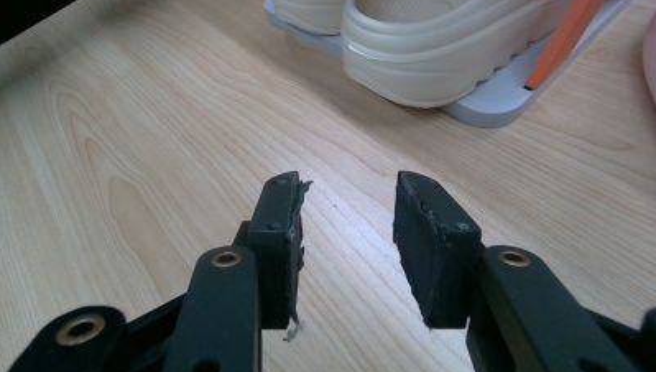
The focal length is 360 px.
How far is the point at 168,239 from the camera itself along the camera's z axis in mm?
218

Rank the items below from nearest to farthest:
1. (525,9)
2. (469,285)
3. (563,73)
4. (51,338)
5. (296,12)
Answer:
1. (51,338)
2. (469,285)
3. (525,9)
4. (563,73)
5. (296,12)

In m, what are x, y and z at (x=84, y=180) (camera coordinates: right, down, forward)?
(-0.182, -0.004, 0.260)

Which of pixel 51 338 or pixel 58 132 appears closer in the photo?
pixel 51 338

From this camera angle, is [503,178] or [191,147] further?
[191,147]

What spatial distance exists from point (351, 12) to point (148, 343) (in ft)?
0.603

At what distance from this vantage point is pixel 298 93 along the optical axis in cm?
26.4

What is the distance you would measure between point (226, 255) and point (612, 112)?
0.757 feet

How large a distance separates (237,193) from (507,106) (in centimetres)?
16.9

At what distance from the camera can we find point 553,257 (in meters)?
0.169

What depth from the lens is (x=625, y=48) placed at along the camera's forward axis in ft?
0.741

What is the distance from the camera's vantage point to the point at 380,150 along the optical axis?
0.221 metres

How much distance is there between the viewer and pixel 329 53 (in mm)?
280

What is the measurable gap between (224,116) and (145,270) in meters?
0.121

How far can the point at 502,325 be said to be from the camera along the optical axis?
0.061 meters

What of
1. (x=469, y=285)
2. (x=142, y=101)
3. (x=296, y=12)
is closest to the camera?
(x=469, y=285)

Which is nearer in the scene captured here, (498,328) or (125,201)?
(498,328)

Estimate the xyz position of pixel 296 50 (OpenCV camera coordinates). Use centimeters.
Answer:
(-2.6, -11.1, 29.1)

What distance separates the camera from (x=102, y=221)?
23.6 centimetres

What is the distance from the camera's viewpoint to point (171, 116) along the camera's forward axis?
0.279 meters

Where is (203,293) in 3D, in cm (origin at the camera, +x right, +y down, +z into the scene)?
(-2.1, 1.8, 6.0)

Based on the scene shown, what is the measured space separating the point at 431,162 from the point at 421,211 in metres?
0.133

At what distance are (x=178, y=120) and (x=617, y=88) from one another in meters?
0.293
